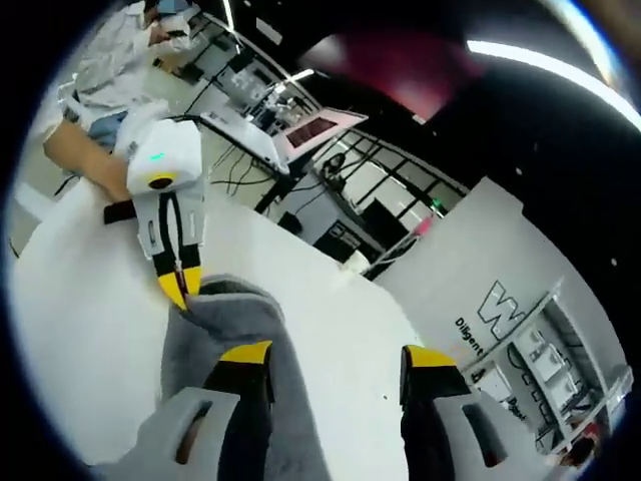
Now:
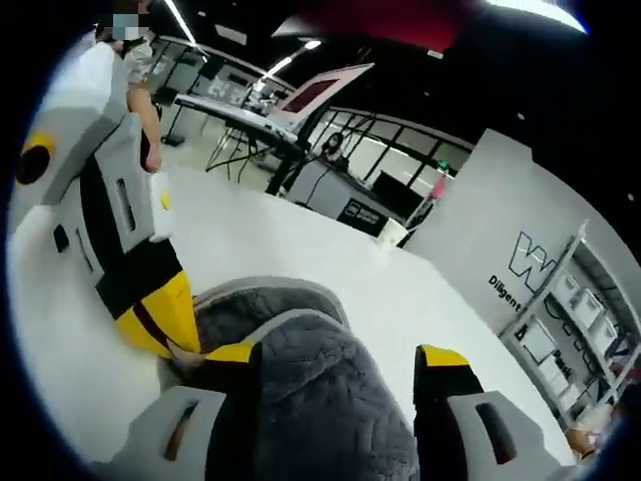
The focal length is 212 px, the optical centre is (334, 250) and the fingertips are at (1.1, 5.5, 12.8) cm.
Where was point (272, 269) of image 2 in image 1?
[241, 269]
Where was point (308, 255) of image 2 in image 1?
[274, 268]
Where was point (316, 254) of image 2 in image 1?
[282, 270]
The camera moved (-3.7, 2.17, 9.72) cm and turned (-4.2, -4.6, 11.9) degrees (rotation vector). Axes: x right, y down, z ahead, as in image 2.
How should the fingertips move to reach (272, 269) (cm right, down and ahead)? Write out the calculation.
Match in image 1: (241, 269)
Lens distortion: small
With the camera's turn undone = (241, 269) rotated by (4.2, 4.6, -11.9) degrees = (265, 270)
Parallax in x = 265 - 272 = -7 px, too small to triangulate
Estimated depth ≈ 23.5 cm
Right of the camera ≈ -7.0 cm
Down from the camera ≈ 2.2 cm
Offset = (right, down, depth) - fingertips = (-7.0, 2.2, 23.5) - (1.1, 5.5, 12.8) = (-8.1, -3.3, 10.7) cm
Would closing now pinch that exact spot? no
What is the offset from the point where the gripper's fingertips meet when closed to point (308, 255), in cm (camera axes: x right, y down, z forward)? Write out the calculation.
Match in image 1: (274, 268)
Lens distortion: too large to triangulate
Estimated depth ≈ 31.5 cm
Right of the camera ≈ -3.7 cm
Down from the camera ≈ 0.7 cm
Offset = (right, down, depth) - fingertips = (-3.7, 0.7, 31.5) - (1.1, 5.5, 12.8) = (-4.8, -4.8, 18.7) cm
Would closing now pinch that exact spot? no
